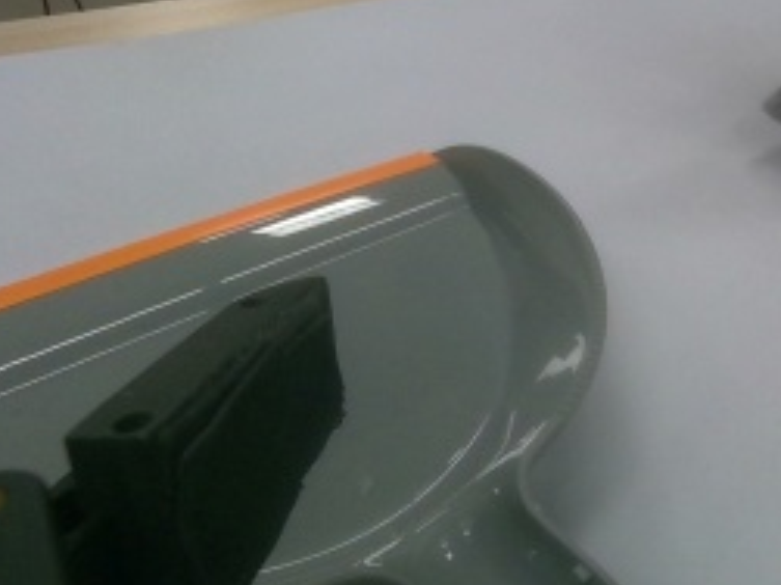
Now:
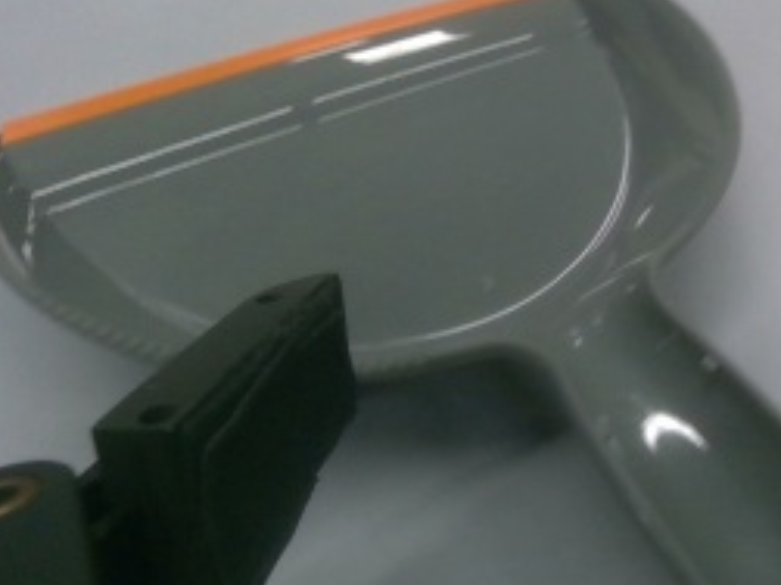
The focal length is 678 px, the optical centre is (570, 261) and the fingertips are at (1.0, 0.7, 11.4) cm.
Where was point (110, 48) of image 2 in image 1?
out of view
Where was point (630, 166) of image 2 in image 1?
[509, 348]
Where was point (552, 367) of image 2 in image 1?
out of view
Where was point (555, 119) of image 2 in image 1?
[441, 296]
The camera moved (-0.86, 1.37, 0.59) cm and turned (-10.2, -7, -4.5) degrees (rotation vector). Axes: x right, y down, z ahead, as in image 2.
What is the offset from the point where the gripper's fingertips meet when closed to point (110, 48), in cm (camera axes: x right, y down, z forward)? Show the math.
In image 1: out of view, so can't triangulate
Depth ≈ 21.4 cm
Right of the camera ≈ -14.7 cm
Down from the camera ≈ -6.8 cm
Offset = (right, down, depth) − fingertips = (-14.7, -6.8, 21.4) − (1.0, 0.7, 11.4) = (-15.7, -7.5, 10.0) cm
Would the fingertips close on that exact spot? no
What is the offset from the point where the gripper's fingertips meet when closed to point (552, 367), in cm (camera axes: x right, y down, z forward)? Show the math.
In image 1: out of view, so can't triangulate
Depth ≈ 13.8 cm
Right of the camera = (x − centre x) × depth ÷ focal length = (552 − 570) × 13.8 ÷ 678 = -0.4 cm
Down from the camera = (y − centre y) × depth ÷ focal length = (367 − 261) × 13.8 ÷ 678 = 2.2 cm
Offset = (right, down, depth) − fingertips = (-0.4, 2.2, 13.8) − (1.0, 0.7, 11.4) = (-1.4, 1.5, 2.4) cm
Would the fingertips close on that exact spot? no
